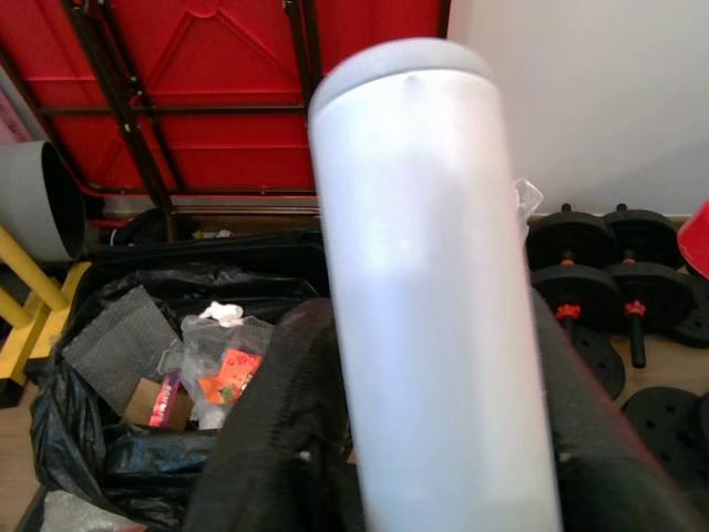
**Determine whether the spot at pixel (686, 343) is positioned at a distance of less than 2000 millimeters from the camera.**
yep

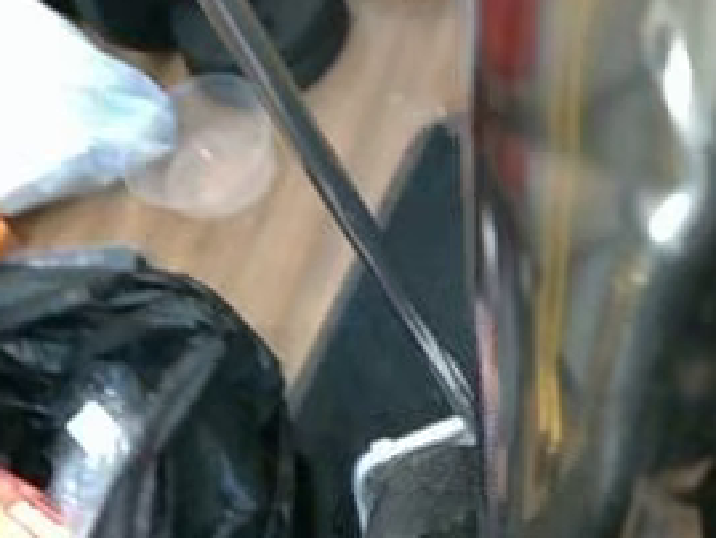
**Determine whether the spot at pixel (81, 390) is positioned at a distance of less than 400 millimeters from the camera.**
nope

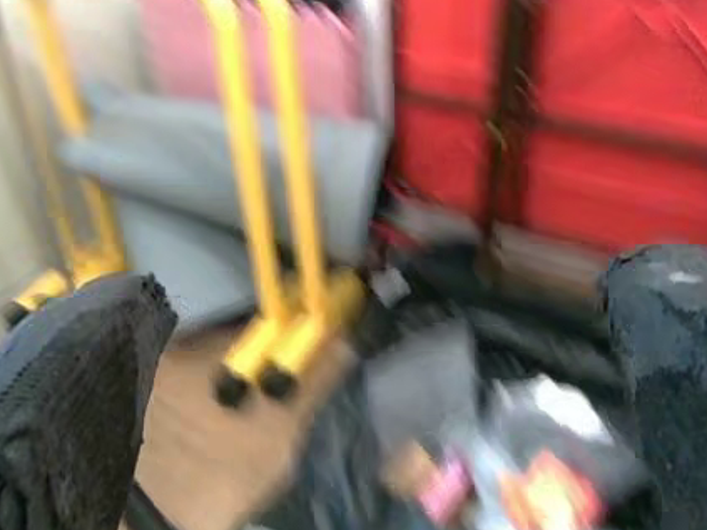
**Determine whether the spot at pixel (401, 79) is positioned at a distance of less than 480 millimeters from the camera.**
nope

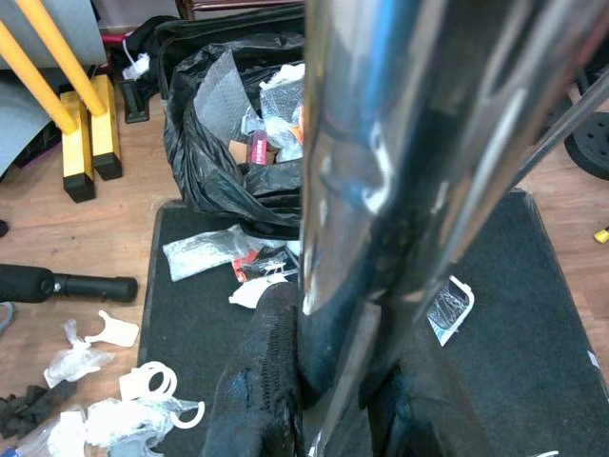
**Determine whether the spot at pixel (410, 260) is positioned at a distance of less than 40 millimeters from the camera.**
nope

